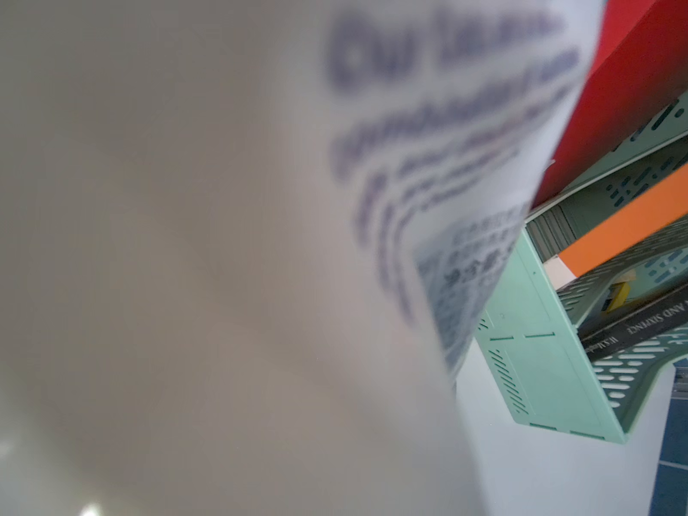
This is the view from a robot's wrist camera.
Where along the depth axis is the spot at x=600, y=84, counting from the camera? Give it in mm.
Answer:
170 mm
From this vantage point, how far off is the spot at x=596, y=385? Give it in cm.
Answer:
19.1 cm
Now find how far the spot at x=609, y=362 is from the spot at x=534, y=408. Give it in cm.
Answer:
7.3 cm
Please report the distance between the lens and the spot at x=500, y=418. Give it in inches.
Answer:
10.5 in
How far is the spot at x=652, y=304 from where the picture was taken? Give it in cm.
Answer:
16.5 cm
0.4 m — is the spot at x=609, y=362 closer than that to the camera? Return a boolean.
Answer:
true
